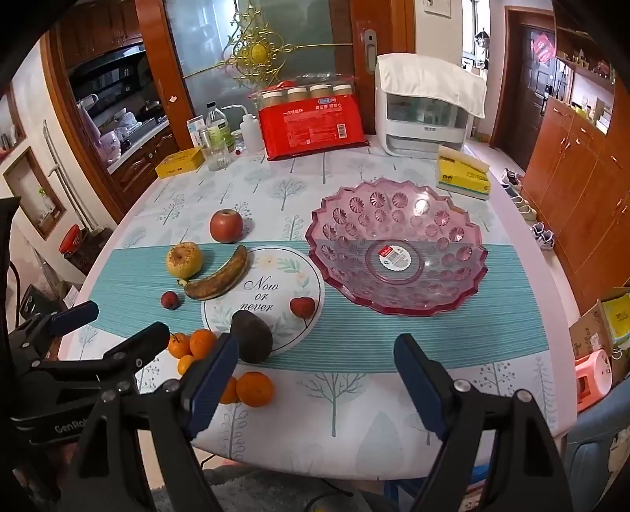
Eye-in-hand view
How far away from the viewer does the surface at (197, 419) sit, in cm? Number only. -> 6.6
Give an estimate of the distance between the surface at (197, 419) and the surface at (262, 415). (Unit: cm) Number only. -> 23.5
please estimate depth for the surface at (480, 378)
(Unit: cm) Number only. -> 24.9
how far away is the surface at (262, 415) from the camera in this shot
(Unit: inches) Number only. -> 10.2
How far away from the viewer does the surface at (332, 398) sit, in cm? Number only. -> 26.9
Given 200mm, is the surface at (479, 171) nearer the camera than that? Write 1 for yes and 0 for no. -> 0
